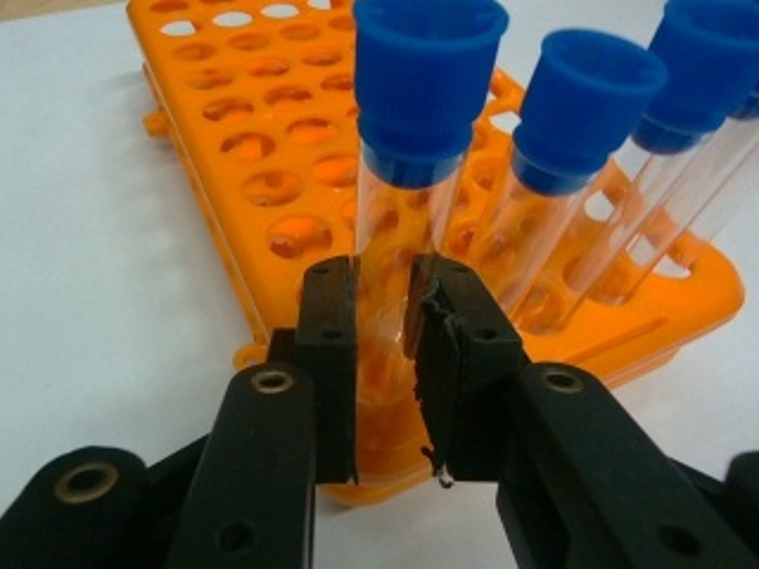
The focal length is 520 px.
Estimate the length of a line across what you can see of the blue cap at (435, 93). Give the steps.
Real size ≈ 1.4 cm
Opposite edges: (356, 93), (485, 93)
Size in pixels = 485 - 356 = 129 px
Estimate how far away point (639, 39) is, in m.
0.319
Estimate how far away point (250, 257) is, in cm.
13.9
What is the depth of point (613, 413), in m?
0.065
